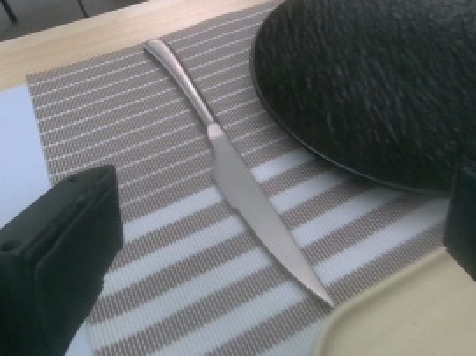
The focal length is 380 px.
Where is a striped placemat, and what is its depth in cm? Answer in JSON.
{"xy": [118, 123], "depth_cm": 25.0}
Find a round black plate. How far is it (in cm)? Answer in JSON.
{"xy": [417, 71], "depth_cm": 26.3}
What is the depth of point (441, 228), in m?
0.201
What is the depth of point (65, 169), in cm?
22.8
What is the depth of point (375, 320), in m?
0.172
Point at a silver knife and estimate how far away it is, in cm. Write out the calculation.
Location: (225, 158)
Opposite edges: (218, 187), (248, 168)
Size in the image = √((248 − 218)² + (187 − 168)²) = 36 px
Actual size ≈ 2.1 cm
Depth = focal length × actual size ÷ size in the image = 380 × 2.1 ÷ 36 = 22.2 cm
